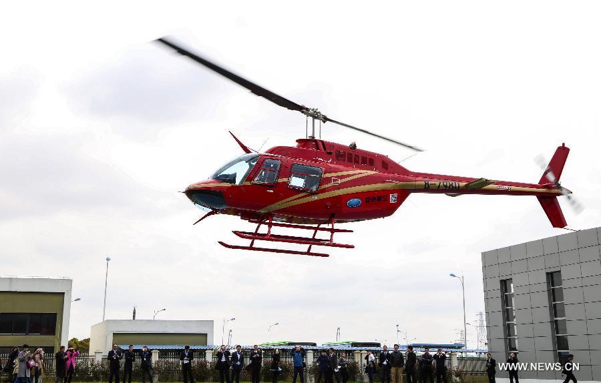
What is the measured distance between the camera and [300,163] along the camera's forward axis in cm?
2019

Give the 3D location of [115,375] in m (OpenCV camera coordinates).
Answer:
(-7.28, 7.28, 23.81)

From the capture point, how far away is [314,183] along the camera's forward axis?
2022 centimetres

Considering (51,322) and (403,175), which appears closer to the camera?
(403,175)

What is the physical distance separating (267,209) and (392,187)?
503 cm

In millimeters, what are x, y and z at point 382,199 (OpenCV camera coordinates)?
(2982, 278, 21844)

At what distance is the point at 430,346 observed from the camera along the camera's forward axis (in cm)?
7131

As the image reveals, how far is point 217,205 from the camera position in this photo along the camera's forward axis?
1941cm

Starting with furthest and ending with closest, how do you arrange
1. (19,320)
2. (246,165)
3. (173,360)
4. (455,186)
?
(19,320)
(173,360)
(455,186)
(246,165)

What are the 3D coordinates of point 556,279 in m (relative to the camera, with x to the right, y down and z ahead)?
(14.43, 4.95, 34.03)

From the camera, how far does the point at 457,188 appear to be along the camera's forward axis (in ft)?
75.7

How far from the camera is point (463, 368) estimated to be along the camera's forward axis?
33625 mm

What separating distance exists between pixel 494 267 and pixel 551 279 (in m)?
4.60

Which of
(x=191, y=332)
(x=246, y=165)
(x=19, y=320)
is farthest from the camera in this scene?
(x=191, y=332)

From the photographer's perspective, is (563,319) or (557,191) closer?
(557,191)

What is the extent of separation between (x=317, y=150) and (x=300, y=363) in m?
9.68

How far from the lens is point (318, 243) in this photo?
19.6m

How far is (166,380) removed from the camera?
3000 cm

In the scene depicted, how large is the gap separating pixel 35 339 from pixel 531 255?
3528 centimetres

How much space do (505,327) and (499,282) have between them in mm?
2762

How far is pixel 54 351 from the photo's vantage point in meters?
45.0

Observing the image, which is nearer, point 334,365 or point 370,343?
point 334,365

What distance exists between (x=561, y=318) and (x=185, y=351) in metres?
21.1
